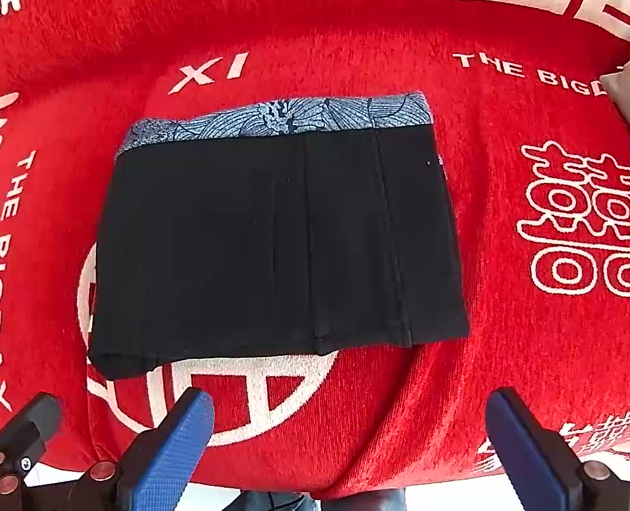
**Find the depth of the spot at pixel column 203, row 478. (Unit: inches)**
12.2 inches

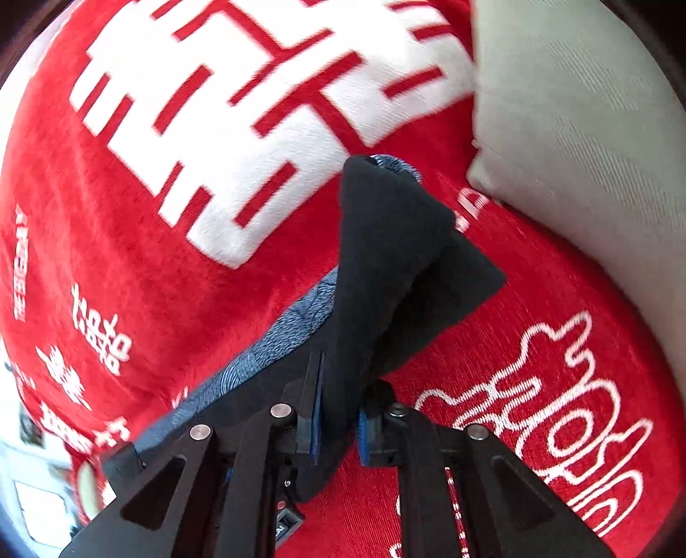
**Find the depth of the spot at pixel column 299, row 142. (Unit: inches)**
7.9 inches

